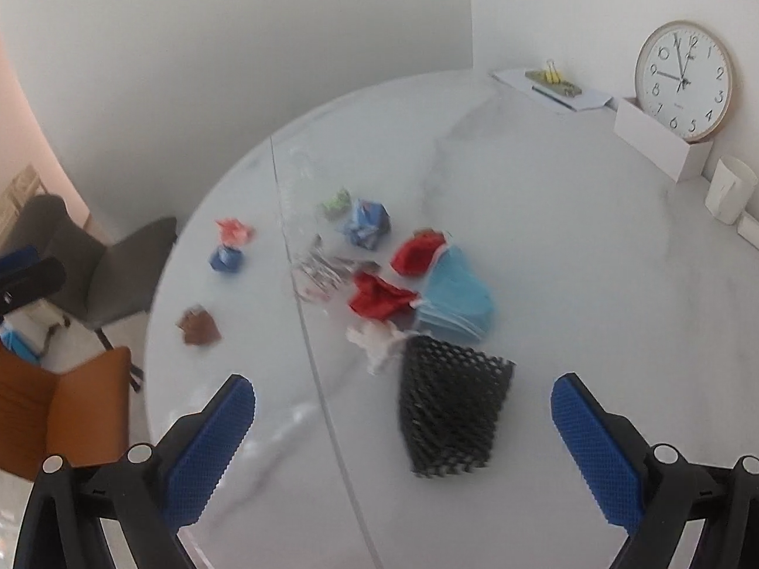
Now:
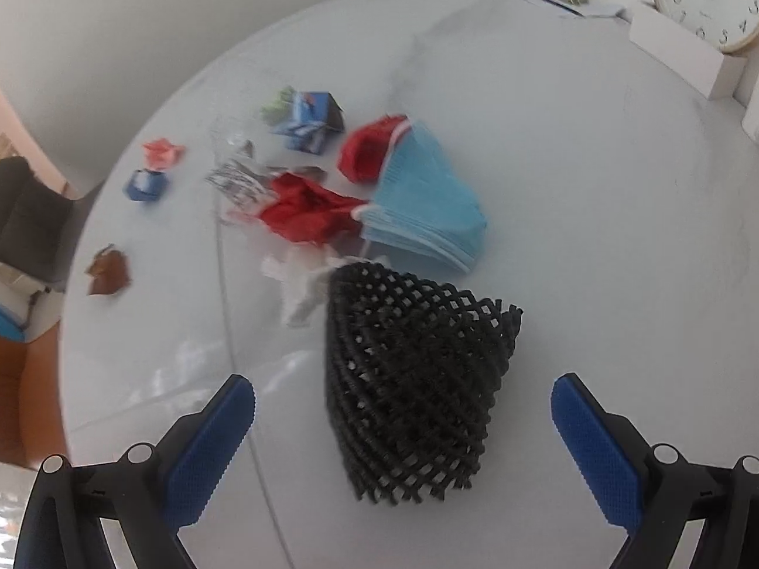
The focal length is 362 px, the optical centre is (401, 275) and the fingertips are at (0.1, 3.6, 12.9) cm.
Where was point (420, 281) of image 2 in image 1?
[452, 347]
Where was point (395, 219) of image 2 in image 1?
[437, 307]
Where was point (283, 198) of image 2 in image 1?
[362, 290]
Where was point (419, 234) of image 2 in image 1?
[451, 317]
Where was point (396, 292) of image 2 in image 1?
[441, 354]
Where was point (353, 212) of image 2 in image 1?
[411, 303]
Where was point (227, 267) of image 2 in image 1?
[311, 333]
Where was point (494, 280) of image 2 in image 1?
[498, 345]
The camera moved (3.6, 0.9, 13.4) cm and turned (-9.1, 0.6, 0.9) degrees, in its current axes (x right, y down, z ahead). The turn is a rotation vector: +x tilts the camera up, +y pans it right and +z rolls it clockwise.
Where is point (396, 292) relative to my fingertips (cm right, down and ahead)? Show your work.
Match in image 1: (441, 354)
Lens distortion: small
Without the rotation = (441, 354) rotated by (9.1, -0.6, -0.9) degrees = (437, 295)
Shift in x = 437 - 396 = 41 px
Pixels from centre = 437 - 401 = 36 px
Depth = (focal length * move right - pixels from centre * move ahead) / shift = (362 * 3.6 - 36 * 13.4) / 41 = (1303.2 - 482.4) / 41 = 820.8 / 41 = 20.0 cm
Right of the camera = (x - centre x) * depth / focal length = (396 - 401) * 20.0 / 362 = -0.3 cm
Down from the camera = (y - centre y) * depth / focal length = (292 - 275) * 20.0 / 362 = 0.9 cm
From the fingertips = (right, down, depth) - fingertips = (-0.3, 0.9, 20.0) - (0.1, 3.6, 12.9) = (-0.4, -2.7, 7.1) cm
Between the fingers? no
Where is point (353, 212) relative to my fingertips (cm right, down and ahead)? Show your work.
Match in image 1: (411, 303)
Lens distortion: small
Without the rotation = (411, 303) rotated by (9.1, -0.6, -0.9) degrees = (407, 245)
Shift in x = 407 - 353 = 54 px
Pixels from centre = 407 - 401 = 6 px
Depth = (focal length * move right - pixels from centre * move ahead) / shift = (362 * 3.6 - 6 * 13.4) / 54 = (1303.2 - 80.4) / 54 = 1222.8 / 54 = 22.6 cm
Right of the camera = (x - centre x) * depth / focal length = (353 - 401) * 22.6 / 362 = -3.0 cm
Down from the camera = (y - centre y) * depth / focal length = (212 - 275) * 22.6 / 362 = -3.9 cm
From the fingertips = (right, down, depth) - fingertips = (-3.0, -3.9, 22.6) - (0.1, 3.6, 12.9) = (-3.1, -7.5, 9.7) cm
Between the fingers? no
